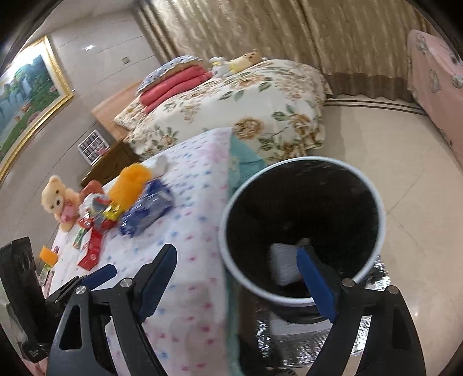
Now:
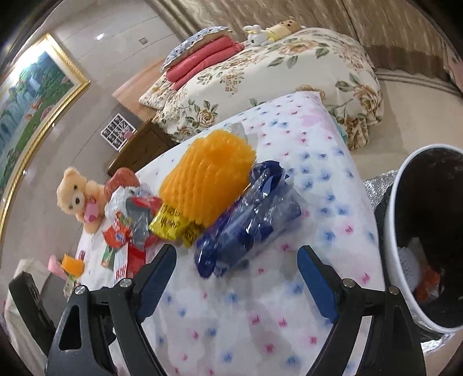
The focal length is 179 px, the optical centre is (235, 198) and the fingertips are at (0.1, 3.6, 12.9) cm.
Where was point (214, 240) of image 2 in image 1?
[126, 216]
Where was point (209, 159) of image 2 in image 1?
[127, 179]
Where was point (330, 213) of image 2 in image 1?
[185, 206]
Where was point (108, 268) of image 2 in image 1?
[77, 247]
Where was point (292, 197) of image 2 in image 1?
[164, 197]
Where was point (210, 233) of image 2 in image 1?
[126, 214]
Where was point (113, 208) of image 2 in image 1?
[85, 207]
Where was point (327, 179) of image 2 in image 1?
[190, 189]
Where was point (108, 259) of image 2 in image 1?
[78, 241]
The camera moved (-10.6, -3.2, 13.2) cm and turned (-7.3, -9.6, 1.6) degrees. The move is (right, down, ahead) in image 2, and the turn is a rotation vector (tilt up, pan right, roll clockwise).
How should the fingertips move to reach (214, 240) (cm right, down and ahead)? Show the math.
Match in image 1: (126, 216)
Lens distortion: too large to triangulate
Depth by eye: about 12.3 cm
Right of the camera = (x - centre x) * depth / focal length = (214 - 235) * 12.3 / 179 = -1.4 cm
Down from the camera = (y - centre y) * depth / focal length = (240 - 198) * 12.3 / 179 = 2.9 cm
From the fingertips = (right, down, depth) - fingertips = (-1.4, 2.9, 12.3) - (0.1, 3.6, 12.9) = (-1.5, -0.7, -0.6) cm
If I closed now, would that point be between the fingertips? yes
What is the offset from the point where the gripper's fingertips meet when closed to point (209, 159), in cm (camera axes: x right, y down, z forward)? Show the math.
Match in image 1: (127, 179)
Lens distortion: too large to triangulate
Depth by eye: about 12.2 cm
Right of the camera = (x - centre x) * depth / focal length = (209 - 235) * 12.2 / 179 = -1.8 cm
Down from the camera = (y - centre y) * depth / focal length = (159 - 198) * 12.2 / 179 = -2.7 cm
From the fingertips = (right, down, depth) - fingertips = (-1.8, -2.7, 12.2) - (0.1, 3.6, 12.9) = (-1.9, -6.3, -0.7) cm
If I closed now, would that point be between the fingertips? no
